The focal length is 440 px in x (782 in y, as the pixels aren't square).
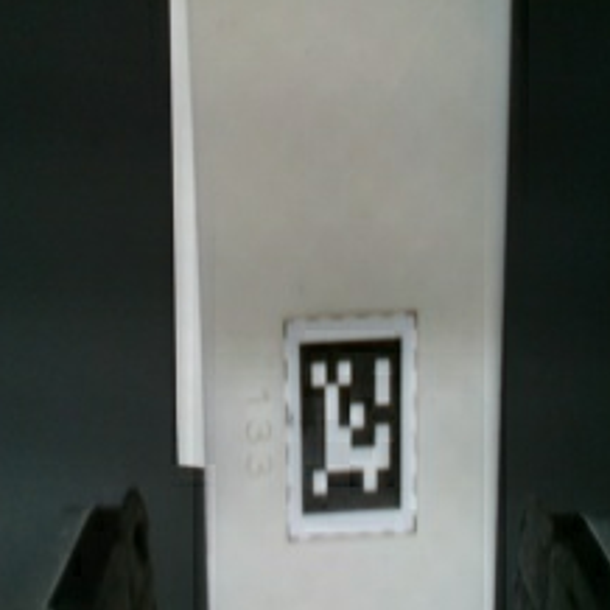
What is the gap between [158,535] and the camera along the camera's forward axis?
0.922ft

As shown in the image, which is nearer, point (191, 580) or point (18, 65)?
point (18, 65)

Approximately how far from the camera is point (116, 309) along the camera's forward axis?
260 mm

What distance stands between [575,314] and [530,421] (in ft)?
0.147

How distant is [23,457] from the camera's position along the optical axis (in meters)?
0.271

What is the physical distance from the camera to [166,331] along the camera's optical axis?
0.856 ft

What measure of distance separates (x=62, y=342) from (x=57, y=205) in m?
0.045

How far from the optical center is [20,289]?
256mm

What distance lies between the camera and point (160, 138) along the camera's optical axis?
24.3 centimetres

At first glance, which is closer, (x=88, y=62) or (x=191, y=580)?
(x=88, y=62)

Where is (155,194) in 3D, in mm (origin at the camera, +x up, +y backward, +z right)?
(35, -249, -84)

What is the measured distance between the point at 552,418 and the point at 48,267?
30.6cm

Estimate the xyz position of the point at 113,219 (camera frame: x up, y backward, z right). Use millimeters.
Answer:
(27, -252, -108)

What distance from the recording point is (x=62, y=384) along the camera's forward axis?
26.6 cm

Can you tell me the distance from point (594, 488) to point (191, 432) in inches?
10.00

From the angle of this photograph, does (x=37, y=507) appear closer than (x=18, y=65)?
No

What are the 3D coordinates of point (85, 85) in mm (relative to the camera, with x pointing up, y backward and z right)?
(67, -241, -119)

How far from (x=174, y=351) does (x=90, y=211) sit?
6.4 cm

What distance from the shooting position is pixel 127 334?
0.262 metres

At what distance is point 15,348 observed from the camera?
26.1 cm

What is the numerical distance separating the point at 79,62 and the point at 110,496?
0.475 ft
